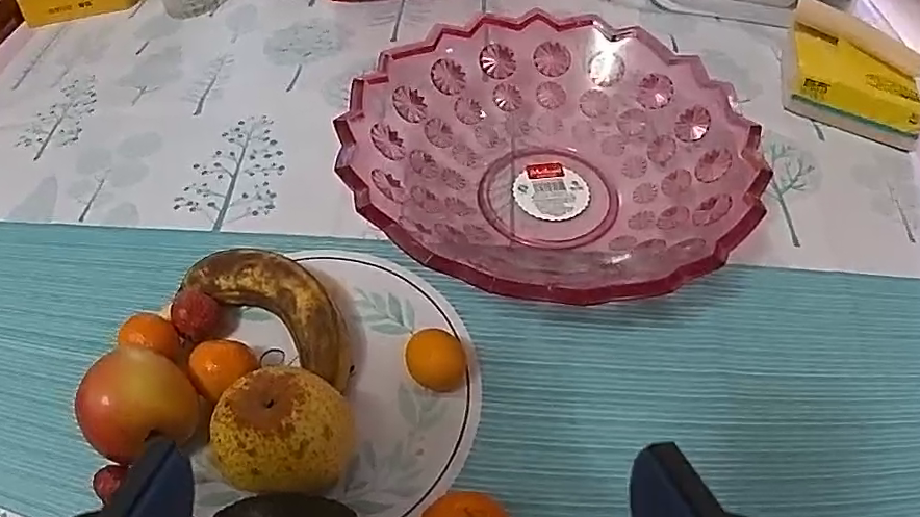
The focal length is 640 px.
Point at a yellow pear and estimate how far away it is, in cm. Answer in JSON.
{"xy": [282, 432], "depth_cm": 28.6}
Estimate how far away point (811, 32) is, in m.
0.47
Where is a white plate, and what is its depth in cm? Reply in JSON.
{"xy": [409, 455], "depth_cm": 33.5}
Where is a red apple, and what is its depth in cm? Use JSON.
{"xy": [133, 401], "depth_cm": 29.9}
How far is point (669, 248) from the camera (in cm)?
35.9
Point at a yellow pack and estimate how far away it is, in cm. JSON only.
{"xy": [858, 75], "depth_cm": 43.0}
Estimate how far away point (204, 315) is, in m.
0.37
